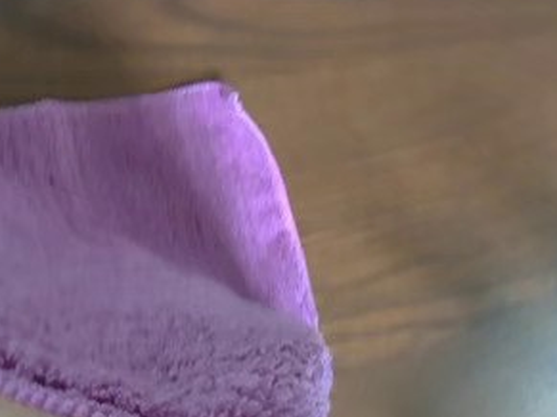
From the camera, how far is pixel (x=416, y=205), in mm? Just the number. 421
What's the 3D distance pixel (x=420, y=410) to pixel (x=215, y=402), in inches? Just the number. 13.8
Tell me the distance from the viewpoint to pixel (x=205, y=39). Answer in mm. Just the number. 363
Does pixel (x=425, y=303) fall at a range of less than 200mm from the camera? No
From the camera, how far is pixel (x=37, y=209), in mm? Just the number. 303
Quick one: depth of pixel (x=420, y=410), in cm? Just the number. 40.6
